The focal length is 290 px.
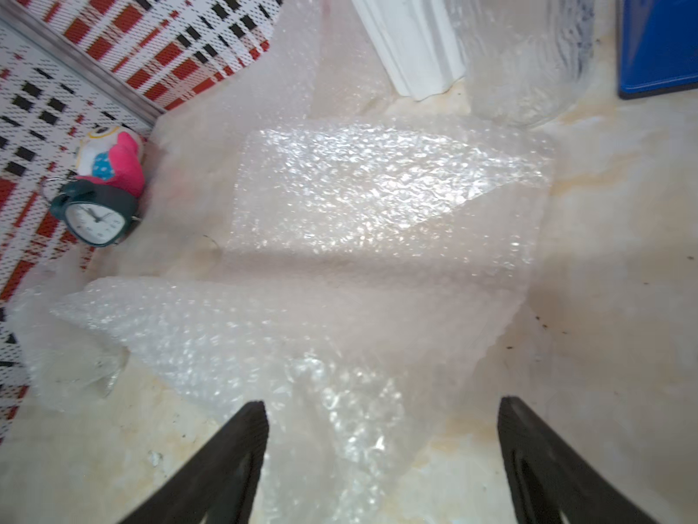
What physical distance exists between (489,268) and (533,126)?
106 millimetres

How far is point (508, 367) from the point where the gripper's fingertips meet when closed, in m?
0.10

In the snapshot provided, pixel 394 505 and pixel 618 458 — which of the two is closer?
pixel 618 458

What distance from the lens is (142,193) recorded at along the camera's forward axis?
2.039 feet

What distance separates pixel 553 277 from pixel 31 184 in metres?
0.84

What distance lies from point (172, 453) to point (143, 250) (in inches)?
12.76

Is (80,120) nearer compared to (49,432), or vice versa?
(49,432)

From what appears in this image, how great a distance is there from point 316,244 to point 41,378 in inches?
13.66

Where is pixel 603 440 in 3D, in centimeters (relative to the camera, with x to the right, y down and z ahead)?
(12.1, 7.9, 12.8)

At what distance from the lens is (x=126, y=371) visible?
395 mm

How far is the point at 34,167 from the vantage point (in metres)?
0.60

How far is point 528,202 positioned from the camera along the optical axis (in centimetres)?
18.5

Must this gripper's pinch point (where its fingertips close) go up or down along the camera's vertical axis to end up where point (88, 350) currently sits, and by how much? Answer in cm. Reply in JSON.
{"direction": "down", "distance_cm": 4.6}

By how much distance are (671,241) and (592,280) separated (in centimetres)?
4.1

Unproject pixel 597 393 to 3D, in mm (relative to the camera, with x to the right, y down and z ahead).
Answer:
(124, 61, 135)

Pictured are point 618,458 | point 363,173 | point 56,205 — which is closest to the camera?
point 618,458

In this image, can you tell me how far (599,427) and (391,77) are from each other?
0.29 metres

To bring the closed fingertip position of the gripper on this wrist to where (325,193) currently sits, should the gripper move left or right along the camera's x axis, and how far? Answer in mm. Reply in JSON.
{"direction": "left", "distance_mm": 30}

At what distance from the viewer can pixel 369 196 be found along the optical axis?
0.807ft

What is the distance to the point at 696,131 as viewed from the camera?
0.14m

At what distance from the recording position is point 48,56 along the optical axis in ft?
2.06

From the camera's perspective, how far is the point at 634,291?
13.9 centimetres

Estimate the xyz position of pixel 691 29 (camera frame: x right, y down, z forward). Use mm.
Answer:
(177, -112, 132)

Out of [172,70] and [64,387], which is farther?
[172,70]

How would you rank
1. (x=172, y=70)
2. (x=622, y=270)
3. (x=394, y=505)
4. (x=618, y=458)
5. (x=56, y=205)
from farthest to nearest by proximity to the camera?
1. (x=172, y=70)
2. (x=56, y=205)
3. (x=394, y=505)
4. (x=622, y=270)
5. (x=618, y=458)

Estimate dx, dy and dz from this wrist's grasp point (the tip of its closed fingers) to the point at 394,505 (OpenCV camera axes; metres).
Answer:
(0.016, 0.082, 0.075)

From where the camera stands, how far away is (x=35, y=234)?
1.971 feet
